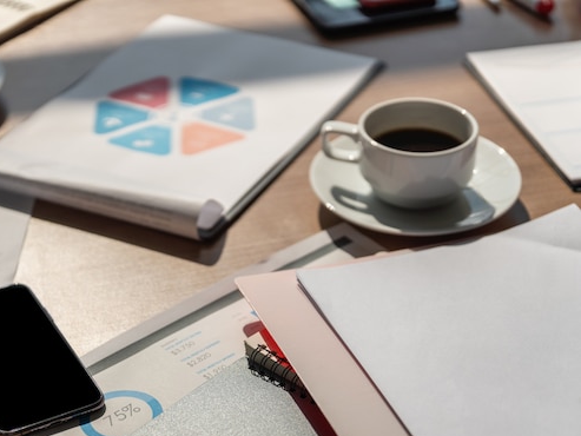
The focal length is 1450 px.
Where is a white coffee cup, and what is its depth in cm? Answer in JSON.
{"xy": [409, 150], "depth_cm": 100.1}
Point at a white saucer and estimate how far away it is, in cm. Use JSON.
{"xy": [423, 222], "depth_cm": 99.0}
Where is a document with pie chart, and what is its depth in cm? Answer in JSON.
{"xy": [173, 125], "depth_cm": 112.4}
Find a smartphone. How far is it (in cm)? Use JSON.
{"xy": [14, 362], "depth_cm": 88.2}
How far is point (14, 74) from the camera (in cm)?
122.0
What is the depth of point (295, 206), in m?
1.031
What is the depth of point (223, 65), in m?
1.209
